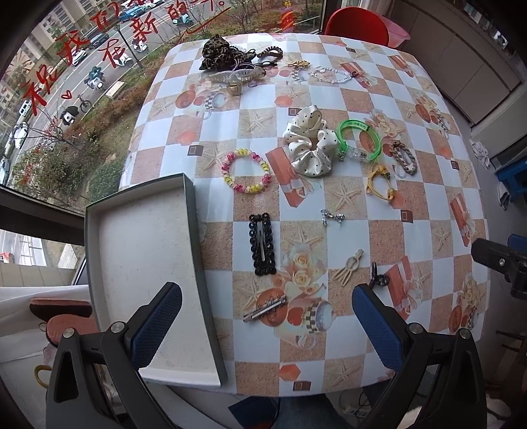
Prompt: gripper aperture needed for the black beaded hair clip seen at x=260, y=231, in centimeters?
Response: 2.8 cm

